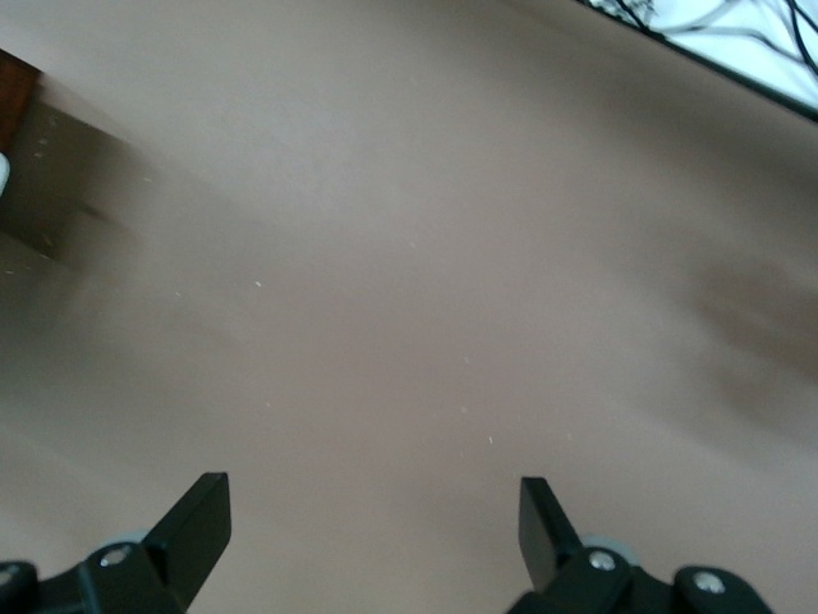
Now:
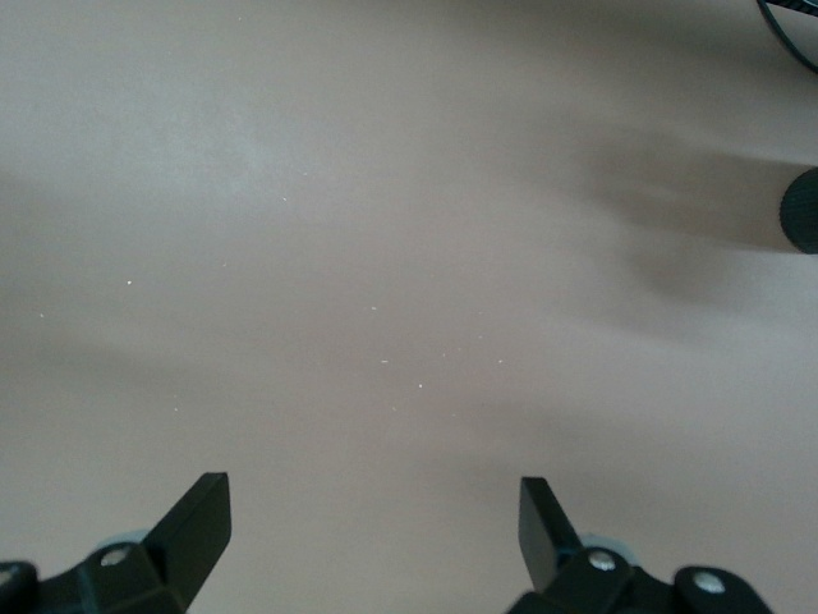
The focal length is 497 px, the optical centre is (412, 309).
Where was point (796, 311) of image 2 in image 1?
out of view
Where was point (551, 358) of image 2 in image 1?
[618, 444]
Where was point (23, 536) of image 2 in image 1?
[114, 479]
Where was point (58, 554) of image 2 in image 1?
[137, 503]
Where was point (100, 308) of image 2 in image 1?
[229, 300]
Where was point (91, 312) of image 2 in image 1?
[220, 302]
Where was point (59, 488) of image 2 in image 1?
[153, 446]
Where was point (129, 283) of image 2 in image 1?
[259, 284]
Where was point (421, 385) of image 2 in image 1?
[492, 438]
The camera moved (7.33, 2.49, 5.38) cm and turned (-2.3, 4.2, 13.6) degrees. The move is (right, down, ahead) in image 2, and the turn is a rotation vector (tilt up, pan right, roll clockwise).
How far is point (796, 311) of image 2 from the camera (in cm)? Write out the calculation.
Match in image 1: out of view, so can't triangulate
Estimated depth ~ 55.0 cm
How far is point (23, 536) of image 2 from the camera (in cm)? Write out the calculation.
Match in image 1: (114, 479)
Lens distortion: small
Corrected for the turn = (114, 479) rotated by (2.3, -4.2, -13.6) degrees = (116, 535)
Parallax in x = 116 - 23 = 93 px
Pixels from centre = 116 - 412 = -296 px
Depth = (focal length * move right - pixels from centre * move ahead) / parallax = (497 * 7.33 - (-296) * 5.38) / 93 = (3643.01 - (-1592.48)) / 93 = 5235.49 / 93 = 56.3 cm
